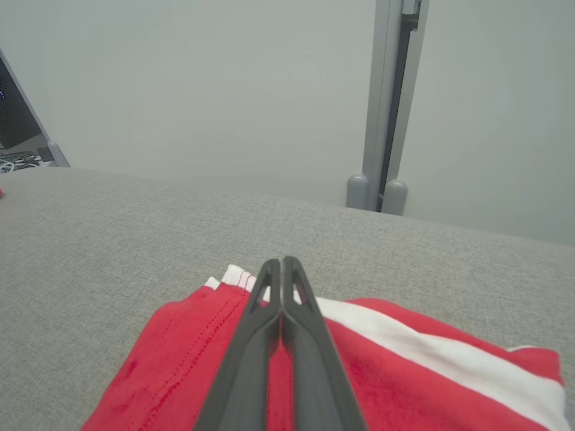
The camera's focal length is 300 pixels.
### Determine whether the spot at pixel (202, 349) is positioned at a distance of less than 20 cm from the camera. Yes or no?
yes

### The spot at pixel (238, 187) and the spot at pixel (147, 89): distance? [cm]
around 29.3 cm

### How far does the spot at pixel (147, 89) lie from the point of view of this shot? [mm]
around 670 mm

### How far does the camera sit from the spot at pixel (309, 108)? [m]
around 0.552 m

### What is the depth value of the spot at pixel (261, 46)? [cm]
around 52.3 cm

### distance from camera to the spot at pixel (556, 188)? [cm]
around 46.1 cm

